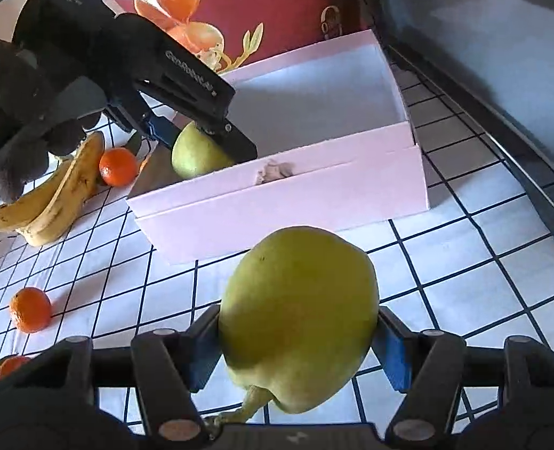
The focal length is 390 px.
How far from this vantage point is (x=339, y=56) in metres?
0.36

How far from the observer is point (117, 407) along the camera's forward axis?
0.21m

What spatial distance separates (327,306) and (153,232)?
0.19 meters

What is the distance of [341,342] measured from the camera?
4.29 inches

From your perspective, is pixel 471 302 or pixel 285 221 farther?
pixel 285 221

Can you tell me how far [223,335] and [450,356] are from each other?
0.219 ft

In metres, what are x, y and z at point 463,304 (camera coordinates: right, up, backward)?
(0.093, -0.040, -0.182)

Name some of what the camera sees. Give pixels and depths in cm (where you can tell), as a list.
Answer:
- pink box (292, 191): 23.9 cm
- checked tablecloth (479, 287): 18.4 cm
- leafy tangerine (6, 365)
- dark-glass appliance (532, 20)

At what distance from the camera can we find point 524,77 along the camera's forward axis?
6.61 inches

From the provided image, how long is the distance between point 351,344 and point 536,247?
142 mm

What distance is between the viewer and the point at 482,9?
18.4cm

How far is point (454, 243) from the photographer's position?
0.693 feet

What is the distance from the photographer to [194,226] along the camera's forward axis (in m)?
0.26

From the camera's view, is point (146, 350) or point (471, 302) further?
point (471, 302)

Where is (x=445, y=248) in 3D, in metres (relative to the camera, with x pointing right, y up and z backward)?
(0.095, -0.014, -0.211)

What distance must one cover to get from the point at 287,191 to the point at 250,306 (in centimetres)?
13.5

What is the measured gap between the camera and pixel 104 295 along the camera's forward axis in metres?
0.30

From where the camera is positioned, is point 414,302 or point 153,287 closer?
point 414,302
